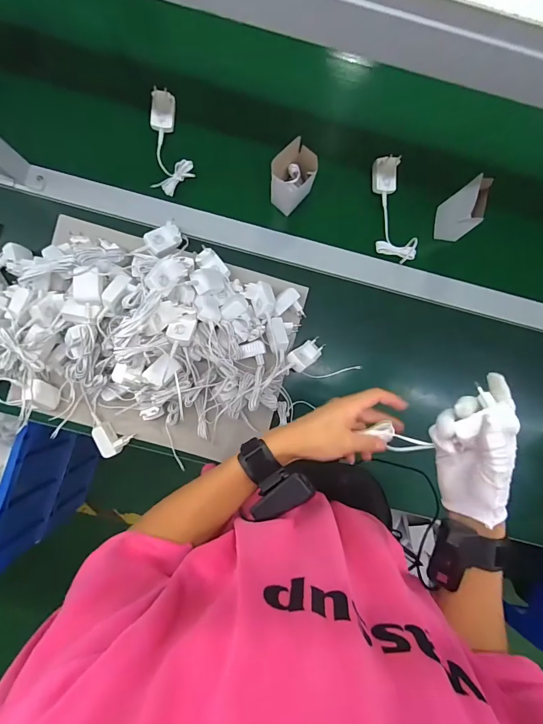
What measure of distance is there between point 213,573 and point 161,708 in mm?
154

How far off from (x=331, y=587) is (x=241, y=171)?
25.48 inches

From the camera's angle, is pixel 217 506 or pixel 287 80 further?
pixel 287 80

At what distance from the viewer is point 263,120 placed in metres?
0.891

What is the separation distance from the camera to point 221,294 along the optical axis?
65.3 centimetres

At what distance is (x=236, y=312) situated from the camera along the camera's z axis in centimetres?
62.6

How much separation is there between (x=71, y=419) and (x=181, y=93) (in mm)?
750

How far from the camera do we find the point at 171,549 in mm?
366

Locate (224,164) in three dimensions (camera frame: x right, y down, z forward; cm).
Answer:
(-8.4, -35.3, 66.5)

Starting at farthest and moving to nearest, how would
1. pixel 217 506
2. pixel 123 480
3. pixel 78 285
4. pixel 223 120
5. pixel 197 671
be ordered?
pixel 123 480 → pixel 223 120 → pixel 78 285 → pixel 217 506 → pixel 197 671

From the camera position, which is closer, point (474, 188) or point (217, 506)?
point (217, 506)

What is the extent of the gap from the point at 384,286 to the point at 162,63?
0.676 m

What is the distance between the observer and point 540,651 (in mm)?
1037

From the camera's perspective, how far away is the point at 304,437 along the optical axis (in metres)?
0.417

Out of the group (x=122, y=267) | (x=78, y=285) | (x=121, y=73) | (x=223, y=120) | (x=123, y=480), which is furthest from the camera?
(x=123, y=480)

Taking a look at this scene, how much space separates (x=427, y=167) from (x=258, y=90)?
42.3 cm

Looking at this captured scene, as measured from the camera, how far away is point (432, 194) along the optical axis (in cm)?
79.4

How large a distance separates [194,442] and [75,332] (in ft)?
0.901

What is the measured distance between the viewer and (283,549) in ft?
1.124

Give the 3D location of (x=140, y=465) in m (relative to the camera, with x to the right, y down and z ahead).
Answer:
(-0.551, 0.434, 1.564)

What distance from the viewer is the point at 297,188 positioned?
66.6 centimetres

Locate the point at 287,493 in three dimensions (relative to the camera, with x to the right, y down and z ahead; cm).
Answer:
(1.7, 14.3, 40.6)
